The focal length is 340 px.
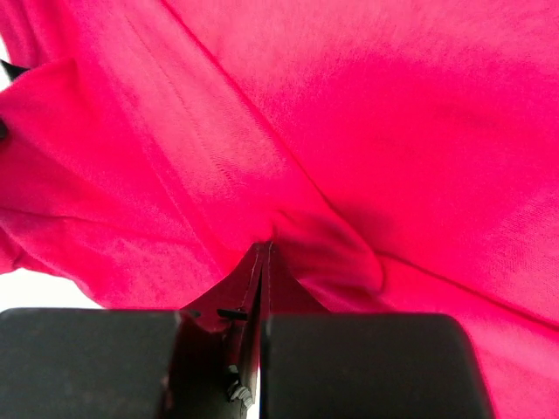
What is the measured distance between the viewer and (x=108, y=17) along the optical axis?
0.150 metres

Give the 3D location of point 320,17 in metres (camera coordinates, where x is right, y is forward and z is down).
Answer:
(0.015, 0.124, -0.072)

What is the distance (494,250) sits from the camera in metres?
0.124

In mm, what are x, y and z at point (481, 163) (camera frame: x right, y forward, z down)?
(72, 120, -18)

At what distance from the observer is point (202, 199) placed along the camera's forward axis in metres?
0.154

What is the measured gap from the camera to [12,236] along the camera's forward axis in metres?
0.162

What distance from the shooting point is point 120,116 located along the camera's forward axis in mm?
161

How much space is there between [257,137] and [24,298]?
0.230 meters

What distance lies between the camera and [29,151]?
0.528 ft

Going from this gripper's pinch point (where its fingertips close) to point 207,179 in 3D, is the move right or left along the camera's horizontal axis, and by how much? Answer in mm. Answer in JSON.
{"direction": "left", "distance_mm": 25}

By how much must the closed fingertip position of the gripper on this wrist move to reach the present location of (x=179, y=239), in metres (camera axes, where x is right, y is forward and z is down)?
(-0.041, 0.013, -0.005)

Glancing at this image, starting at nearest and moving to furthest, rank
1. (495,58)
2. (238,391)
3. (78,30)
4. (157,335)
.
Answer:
(157,335), (238,391), (495,58), (78,30)

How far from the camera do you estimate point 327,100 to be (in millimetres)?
131

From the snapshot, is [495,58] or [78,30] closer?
[495,58]

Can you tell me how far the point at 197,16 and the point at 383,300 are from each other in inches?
5.45

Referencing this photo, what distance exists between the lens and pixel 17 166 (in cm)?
16.1

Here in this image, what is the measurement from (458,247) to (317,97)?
0.258 ft

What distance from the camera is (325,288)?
145 mm

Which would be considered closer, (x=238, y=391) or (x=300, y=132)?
(x=238, y=391)

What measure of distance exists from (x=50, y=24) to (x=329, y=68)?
0.136 meters

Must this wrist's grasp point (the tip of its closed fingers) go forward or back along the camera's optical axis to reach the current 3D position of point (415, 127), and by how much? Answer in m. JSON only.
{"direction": "back", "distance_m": 0.025}

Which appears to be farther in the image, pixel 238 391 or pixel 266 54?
pixel 266 54

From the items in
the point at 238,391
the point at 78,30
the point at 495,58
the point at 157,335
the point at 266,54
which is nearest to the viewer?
the point at 157,335

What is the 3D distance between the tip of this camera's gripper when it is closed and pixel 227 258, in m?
0.018

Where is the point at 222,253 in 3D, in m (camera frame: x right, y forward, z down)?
(-0.026, 0.155, 0.018)

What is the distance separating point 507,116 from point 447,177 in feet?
0.089

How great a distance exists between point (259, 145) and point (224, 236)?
0.044m
